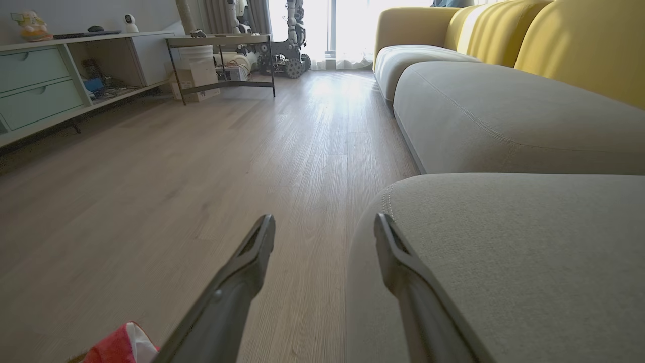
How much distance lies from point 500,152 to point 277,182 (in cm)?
74.2

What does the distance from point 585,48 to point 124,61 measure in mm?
2596

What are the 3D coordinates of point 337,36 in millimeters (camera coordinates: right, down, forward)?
(224, -2045, 3505)

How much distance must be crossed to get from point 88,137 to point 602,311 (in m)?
2.162

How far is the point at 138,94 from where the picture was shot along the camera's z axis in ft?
7.588

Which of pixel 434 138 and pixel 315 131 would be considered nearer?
pixel 434 138

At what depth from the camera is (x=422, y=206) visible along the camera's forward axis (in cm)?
29.9

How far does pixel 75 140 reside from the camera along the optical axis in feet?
4.877

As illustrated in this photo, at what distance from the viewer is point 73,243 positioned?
2.443 feet

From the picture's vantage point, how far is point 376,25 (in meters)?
2.501

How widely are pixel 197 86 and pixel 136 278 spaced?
1878 millimetres

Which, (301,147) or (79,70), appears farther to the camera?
(79,70)

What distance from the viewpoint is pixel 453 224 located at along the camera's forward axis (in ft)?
0.850

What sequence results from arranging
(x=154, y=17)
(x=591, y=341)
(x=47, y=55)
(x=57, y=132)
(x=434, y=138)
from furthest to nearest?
(x=154, y=17)
(x=57, y=132)
(x=47, y=55)
(x=434, y=138)
(x=591, y=341)

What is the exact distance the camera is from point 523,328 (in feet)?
0.540

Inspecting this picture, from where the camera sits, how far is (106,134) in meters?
1.551

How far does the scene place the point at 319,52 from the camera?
3.644 m

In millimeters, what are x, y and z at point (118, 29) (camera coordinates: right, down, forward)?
(-1658, -1248, 1991)

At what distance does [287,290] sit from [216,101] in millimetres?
2053

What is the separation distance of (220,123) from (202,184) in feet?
2.554

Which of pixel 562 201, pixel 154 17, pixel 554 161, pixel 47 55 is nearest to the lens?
pixel 562 201

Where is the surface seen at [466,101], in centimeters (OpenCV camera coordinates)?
(40.4, -22.6, 69.8)

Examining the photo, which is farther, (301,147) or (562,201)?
(301,147)
